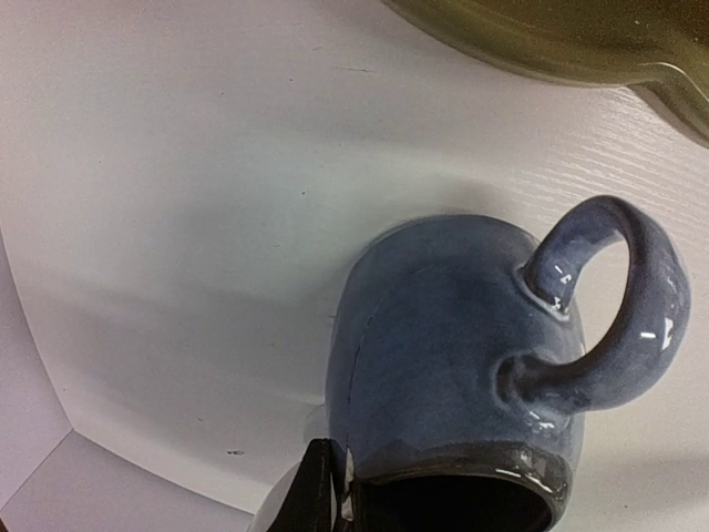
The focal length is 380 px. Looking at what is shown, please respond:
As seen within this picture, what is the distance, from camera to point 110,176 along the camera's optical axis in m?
0.154

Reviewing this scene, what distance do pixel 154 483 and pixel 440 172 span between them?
13.47 inches

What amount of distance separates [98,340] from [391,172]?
211 mm

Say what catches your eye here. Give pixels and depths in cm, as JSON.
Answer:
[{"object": "small dark-blue pot", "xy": [454, 334], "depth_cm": 8.3}]

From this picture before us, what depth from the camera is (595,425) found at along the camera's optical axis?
152mm

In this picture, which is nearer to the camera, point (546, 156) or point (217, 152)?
point (546, 156)

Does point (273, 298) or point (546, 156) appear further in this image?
point (273, 298)

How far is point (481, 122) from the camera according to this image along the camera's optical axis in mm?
114

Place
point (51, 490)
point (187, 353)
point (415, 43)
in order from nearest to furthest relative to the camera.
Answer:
point (415, 43), point (187, 353), point (51, 490)

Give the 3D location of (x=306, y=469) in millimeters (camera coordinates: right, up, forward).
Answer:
(-8, -47, 76)

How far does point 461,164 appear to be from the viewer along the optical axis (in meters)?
0.121

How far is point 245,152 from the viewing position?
0.135m

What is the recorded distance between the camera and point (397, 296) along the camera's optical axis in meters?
0.100

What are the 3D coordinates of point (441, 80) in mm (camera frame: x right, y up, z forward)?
(32, 58, 111)

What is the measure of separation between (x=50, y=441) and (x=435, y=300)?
15.61 inches

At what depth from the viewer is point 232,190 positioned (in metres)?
0.143

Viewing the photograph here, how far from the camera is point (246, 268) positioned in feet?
0.513

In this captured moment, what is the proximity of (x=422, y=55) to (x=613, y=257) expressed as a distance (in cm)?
10.2
